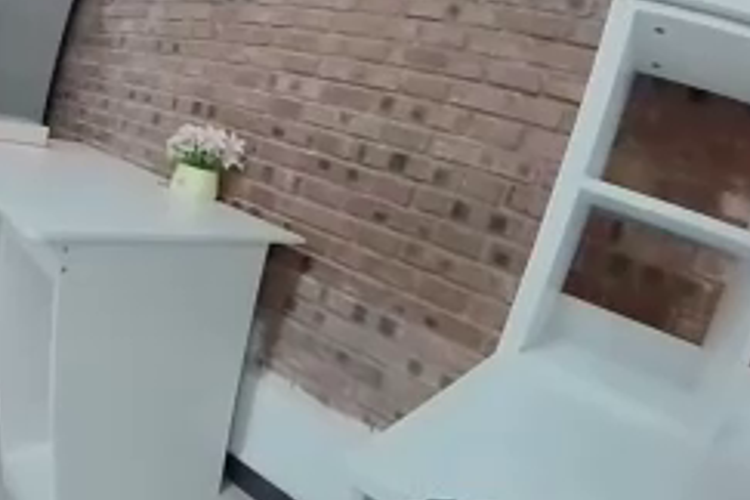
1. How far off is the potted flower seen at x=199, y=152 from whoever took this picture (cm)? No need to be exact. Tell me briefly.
Depth: 108 centimeters.
